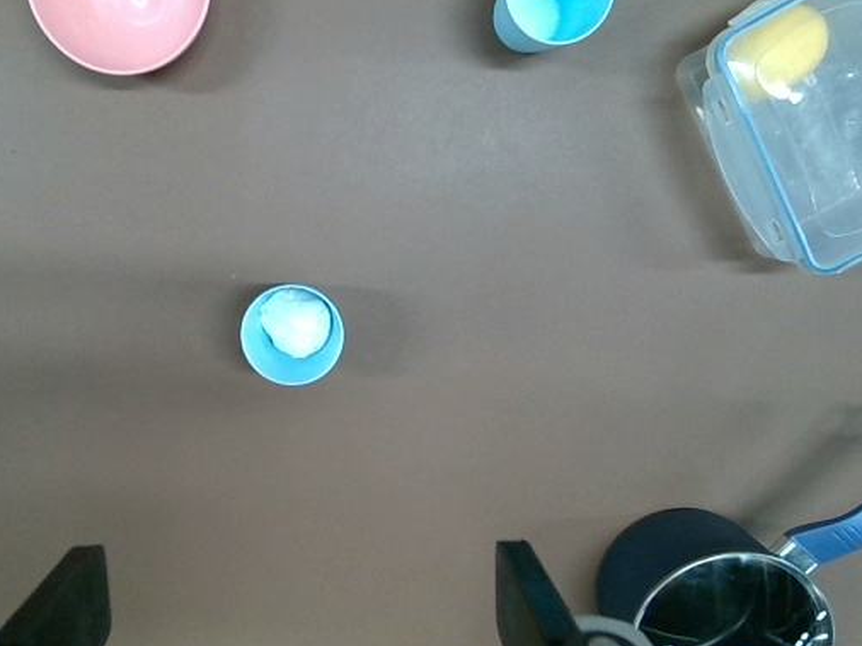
In the left-right direction, the sky blue cup at pixel x=278, y=367 is displaced from the claw by four centimetres left.
Looking down the gripper's axis, the fingertips are behind the sky blue cup at pixel x=278, y=367 by thirty-seven centimetres.
